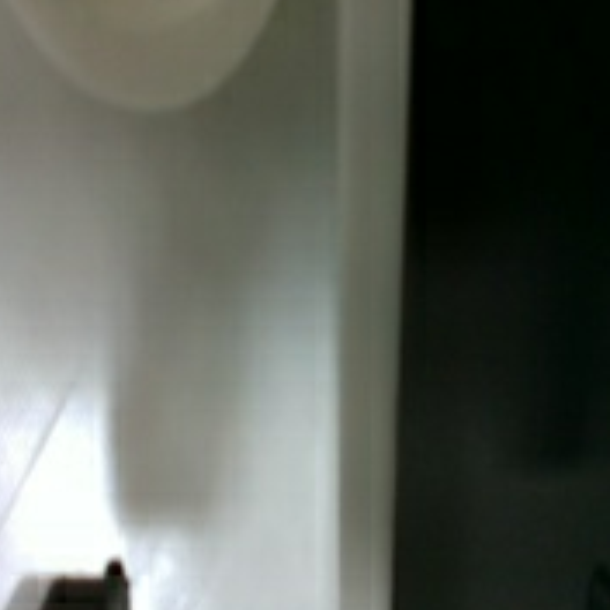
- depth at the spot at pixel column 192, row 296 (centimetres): 9.6
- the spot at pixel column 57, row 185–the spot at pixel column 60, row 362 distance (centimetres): 2.1
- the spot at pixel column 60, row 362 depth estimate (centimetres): 10.0
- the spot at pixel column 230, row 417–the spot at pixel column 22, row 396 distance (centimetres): 3.8
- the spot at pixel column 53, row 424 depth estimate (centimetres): 10.2
